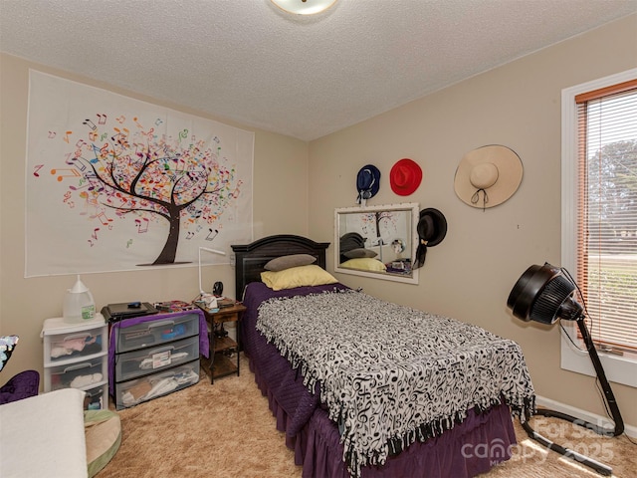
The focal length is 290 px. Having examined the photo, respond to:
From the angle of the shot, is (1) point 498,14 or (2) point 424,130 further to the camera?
(2) point 424,130

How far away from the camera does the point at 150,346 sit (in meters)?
2.30

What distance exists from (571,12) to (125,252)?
3624 mm

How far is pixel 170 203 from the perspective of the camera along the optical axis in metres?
2.81

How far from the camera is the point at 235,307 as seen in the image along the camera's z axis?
274 cm

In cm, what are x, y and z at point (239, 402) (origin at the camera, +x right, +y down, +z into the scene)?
(-61, 127, 225)

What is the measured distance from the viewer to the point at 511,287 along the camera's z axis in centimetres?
220

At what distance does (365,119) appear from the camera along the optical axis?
3.27 metres

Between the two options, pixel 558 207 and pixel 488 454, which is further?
pixel 558 207

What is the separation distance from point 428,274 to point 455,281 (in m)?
0.25

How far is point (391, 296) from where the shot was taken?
118 inches

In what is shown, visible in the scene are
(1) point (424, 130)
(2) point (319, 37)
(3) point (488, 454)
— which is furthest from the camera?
(1) point (424, 130)

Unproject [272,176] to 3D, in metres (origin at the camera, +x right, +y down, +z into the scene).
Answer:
(-0.58, -0.78, 3.64)

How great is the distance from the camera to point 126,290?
2.61 metres

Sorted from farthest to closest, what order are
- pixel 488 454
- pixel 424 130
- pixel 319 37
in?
pixel 424 130 → pixel 319 37 → pixel 488 454

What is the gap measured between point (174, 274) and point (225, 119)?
1.74 meters

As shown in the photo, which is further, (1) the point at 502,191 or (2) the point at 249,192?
(2) the point at 249,192

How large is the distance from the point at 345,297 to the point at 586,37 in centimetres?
254

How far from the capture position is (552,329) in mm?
2068

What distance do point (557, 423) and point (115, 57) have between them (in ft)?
13.2

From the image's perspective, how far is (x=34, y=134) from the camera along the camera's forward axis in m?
2.16

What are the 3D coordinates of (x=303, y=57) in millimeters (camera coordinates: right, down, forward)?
(-112, -1316, 2105)

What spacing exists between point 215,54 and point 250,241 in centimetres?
191
